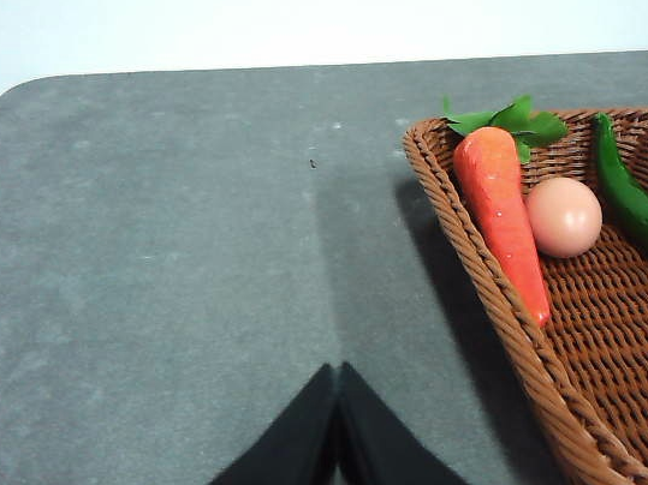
Input: Does the basket @ [509, 319] lie farther from the camera than the egg @ [565, 215]?
Output: No
Input: Does point [95, 42] lie farther from the camera than the carrot @ [503, 215]?
Output: Yes
Input: Does point [505, 328] lie farther from the camera than point [330, 400]?
Output: Yes
Input: Does point [46, 102] lie farther from the camera than point [233, 221]?
Output: Yes
